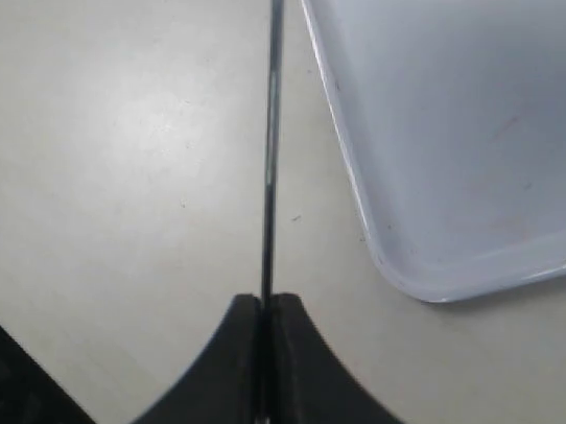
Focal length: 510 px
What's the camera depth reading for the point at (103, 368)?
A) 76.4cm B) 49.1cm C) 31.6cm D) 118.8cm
C
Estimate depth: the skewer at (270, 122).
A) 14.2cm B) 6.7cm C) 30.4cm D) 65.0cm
C
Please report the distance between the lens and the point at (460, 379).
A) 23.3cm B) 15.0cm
A
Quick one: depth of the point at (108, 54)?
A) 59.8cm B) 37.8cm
B
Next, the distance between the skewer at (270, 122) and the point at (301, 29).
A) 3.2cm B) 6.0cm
B
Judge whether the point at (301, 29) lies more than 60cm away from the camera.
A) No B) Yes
A
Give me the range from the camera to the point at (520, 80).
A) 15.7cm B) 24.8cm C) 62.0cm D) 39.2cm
B
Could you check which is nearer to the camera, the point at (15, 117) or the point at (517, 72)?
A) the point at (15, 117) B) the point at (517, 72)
B
